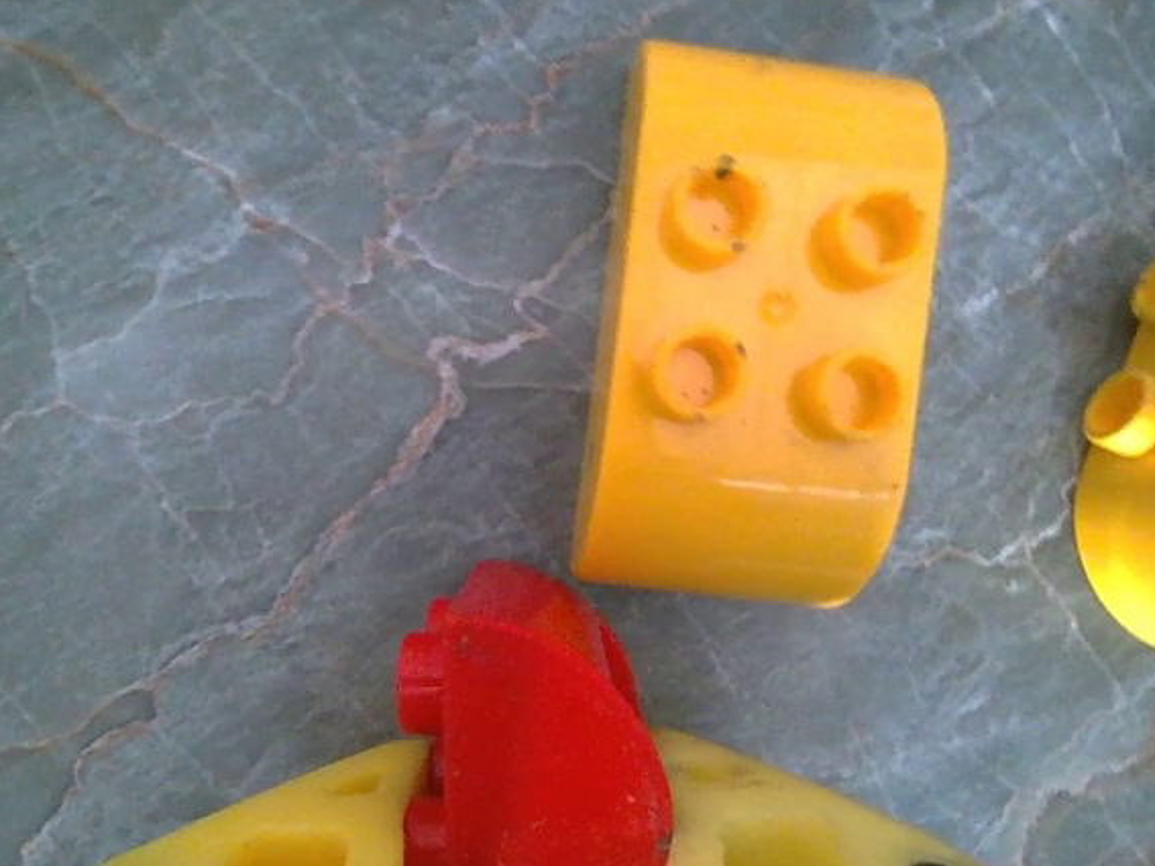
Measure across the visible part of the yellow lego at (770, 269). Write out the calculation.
True size ≈ 5.8 cm
Edges: (731, 593), (795, 65)
Size in the image = √((795 - 731)² + (593 - 65)²) = 532 px
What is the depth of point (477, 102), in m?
0.097
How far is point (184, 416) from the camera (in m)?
0.096
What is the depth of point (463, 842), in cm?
6.5
